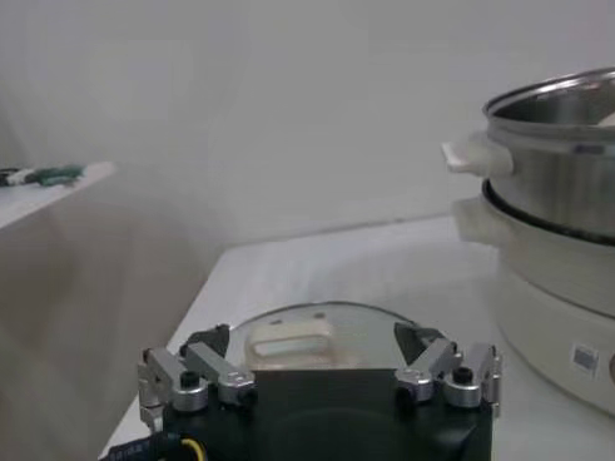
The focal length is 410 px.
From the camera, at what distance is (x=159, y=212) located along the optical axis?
748 mm

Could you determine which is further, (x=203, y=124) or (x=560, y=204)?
(x=203, y=124)

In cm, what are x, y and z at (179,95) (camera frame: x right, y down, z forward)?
(-21.2, -22.2, 67.2)

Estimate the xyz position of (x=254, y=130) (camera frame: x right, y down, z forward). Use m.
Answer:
(-0.088, -0.166, 0.685)

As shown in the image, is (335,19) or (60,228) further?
(60,228)

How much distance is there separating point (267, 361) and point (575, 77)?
41.7 cm

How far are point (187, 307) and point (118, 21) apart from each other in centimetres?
52.1

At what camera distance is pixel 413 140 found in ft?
2.21

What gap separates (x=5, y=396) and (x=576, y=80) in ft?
4.11

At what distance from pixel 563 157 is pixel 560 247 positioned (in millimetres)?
62

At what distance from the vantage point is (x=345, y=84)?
65.0 cm

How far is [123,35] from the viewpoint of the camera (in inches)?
25.37

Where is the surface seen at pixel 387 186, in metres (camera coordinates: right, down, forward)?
(0.135, -0.075, 0.704)

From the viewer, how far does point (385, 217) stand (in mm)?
725

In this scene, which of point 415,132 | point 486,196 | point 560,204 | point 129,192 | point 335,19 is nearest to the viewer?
point 560,204

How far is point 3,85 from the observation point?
68.5 centimetres

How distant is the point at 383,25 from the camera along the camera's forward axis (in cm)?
61.6

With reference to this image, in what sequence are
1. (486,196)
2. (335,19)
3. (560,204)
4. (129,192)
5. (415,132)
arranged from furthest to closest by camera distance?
(129,192) → (415,132) → (335,19) → (486,196) → (560,204)

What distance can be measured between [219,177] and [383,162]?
0.926 feet

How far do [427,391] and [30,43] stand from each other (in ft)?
2.63

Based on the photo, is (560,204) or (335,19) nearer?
(560,204)

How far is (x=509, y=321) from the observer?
37.6 cm

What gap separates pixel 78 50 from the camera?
657 millimetres
